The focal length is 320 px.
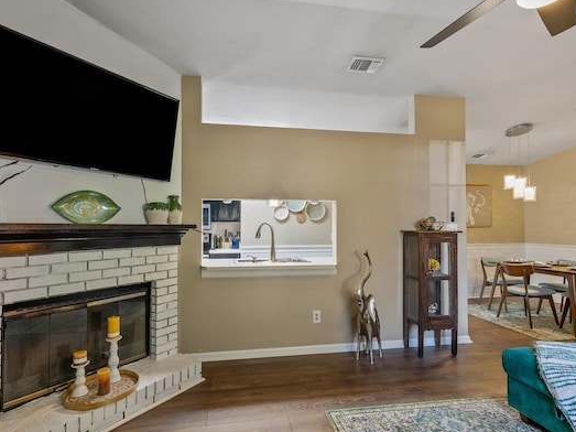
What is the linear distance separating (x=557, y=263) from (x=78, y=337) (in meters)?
5.92

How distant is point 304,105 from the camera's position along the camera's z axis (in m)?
3.67

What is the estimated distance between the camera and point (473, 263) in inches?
232

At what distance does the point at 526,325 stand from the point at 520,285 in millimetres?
751

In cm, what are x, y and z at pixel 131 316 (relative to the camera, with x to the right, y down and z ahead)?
(-129, 83, 260)

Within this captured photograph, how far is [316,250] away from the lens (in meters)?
5.03

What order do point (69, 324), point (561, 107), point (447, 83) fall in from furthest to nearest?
point (561, 107) → point (447, 83) → point (69, 324)

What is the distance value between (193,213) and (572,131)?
5469 millimetres

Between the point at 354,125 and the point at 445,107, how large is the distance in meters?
1.01

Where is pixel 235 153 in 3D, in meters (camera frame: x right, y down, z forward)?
(-0.52, -0.60, 3.15)

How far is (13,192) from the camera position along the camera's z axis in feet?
6.31

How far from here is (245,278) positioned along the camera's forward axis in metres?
3.15

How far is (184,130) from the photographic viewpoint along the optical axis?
3046 mm

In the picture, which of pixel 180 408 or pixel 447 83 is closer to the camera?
pixel 180 408

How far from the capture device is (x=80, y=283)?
86.8 inches

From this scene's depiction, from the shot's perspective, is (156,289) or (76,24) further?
(156,289)

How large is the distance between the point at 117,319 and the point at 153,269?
53cm

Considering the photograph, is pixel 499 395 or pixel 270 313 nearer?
pixel 499 395

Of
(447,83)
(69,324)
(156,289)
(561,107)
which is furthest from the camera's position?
(561,107)

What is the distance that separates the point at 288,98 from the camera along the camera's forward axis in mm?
3537

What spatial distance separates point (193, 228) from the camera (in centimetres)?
289

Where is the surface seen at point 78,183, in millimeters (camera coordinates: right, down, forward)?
(-1480, -228, 2249)

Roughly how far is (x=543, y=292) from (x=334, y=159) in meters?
3.41
